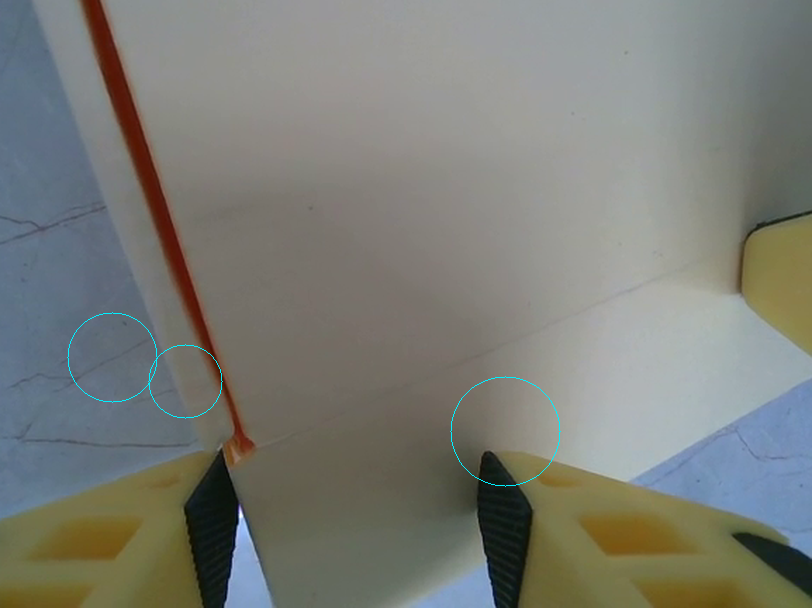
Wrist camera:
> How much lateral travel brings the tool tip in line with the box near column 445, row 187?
Right by 1.3 centimetres
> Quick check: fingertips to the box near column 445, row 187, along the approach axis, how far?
Approx. 1.4 centimetres
